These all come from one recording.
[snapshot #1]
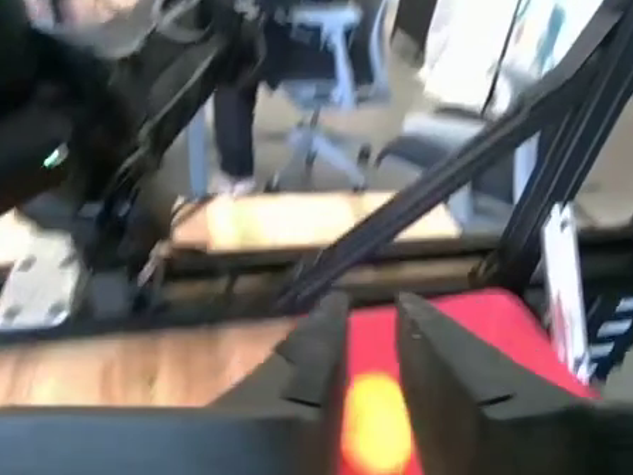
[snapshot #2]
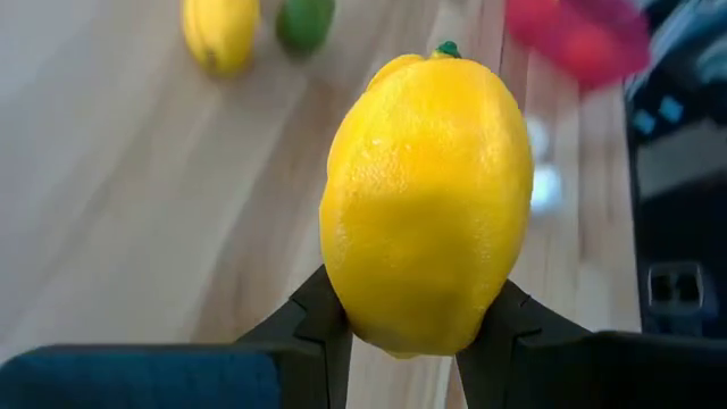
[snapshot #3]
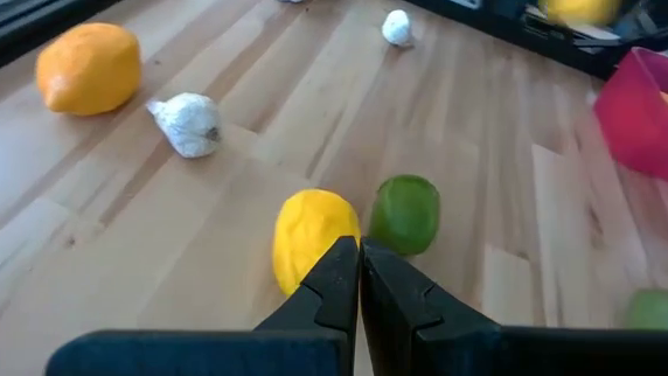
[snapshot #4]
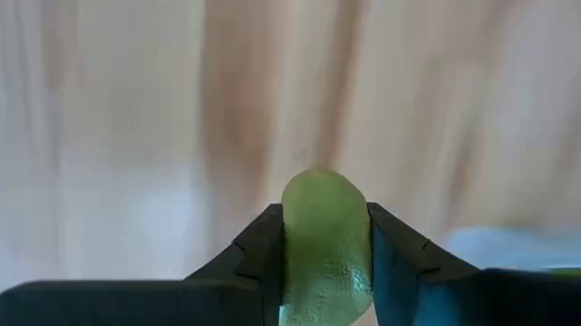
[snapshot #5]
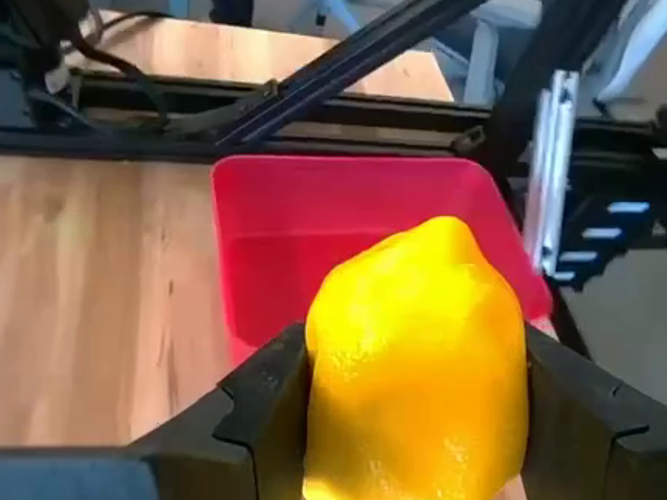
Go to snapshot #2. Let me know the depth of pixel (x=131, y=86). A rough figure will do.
0.22 meters
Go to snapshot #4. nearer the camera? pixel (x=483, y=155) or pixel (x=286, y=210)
pixel (x=286, y=210)
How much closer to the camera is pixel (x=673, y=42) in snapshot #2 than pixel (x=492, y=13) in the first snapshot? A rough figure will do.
2.28 meters
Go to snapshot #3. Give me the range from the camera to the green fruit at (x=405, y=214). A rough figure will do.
0.22 meters
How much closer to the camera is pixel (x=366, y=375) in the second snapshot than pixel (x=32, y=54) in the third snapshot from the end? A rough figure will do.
0.04 meters
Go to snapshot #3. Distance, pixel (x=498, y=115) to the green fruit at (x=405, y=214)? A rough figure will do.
0.22 meters
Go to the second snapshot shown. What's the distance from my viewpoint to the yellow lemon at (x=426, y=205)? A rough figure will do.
0.07 meters
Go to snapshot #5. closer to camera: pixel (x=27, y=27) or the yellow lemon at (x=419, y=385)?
the yellow lemon at (x=419, y=385)
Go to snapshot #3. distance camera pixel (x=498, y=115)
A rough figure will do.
0.38 meters
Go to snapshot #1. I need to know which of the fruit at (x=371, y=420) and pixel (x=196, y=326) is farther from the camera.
pixel (x=196, y=326)
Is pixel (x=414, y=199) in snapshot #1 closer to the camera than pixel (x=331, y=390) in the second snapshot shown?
nope
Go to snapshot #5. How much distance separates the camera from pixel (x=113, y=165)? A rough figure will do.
0.36 meters
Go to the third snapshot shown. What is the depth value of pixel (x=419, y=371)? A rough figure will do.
0.06 meters
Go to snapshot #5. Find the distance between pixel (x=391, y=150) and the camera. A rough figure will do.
0.42 meters
